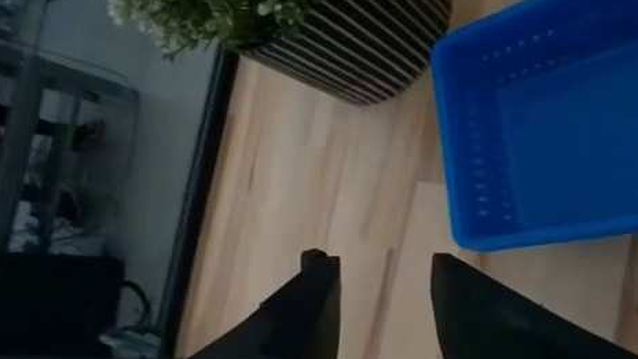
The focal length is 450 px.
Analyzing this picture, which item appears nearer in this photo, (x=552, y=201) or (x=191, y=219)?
(x=552, y=201)

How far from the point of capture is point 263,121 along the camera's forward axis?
45.5 centimetres

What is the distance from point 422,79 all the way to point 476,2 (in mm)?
65

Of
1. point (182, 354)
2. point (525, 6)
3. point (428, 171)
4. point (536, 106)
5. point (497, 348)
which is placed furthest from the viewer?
point (182, 354)

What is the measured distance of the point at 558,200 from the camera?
0.242 meters

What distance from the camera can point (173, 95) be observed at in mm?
1751

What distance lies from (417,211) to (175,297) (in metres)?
0.300

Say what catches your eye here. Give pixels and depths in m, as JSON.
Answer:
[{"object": "blue basket", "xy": [609, 101], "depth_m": 0.236}]

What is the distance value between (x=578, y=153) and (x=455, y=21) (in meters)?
0.140

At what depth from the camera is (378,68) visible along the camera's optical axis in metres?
0.310

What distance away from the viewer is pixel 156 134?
1777mm

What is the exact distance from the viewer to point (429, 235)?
30.4 cm

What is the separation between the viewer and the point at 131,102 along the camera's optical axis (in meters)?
1.993

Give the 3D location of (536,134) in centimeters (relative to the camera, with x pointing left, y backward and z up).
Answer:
(-13.0, -25.7, 2.7)

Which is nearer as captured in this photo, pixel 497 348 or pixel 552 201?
pixel 497 348

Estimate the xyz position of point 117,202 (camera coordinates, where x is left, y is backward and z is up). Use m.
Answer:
(0.818, -1.871, -0.098)

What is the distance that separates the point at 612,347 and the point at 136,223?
1829 millimetres

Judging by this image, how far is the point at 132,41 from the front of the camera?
213.2 cm
